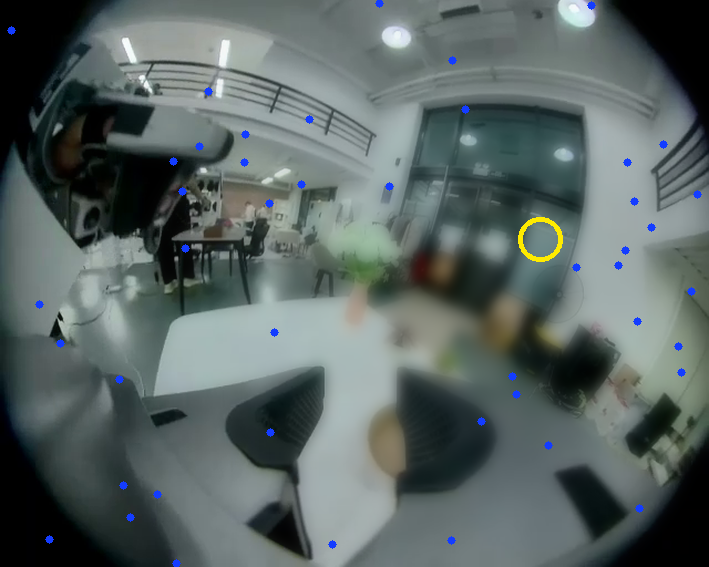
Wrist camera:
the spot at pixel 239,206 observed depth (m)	5.37
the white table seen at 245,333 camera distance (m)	0.35
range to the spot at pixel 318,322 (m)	0.47
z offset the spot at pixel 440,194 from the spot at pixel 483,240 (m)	0.49
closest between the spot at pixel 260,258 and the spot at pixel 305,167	spot at pixel 260,258
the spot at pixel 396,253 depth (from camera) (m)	0.37
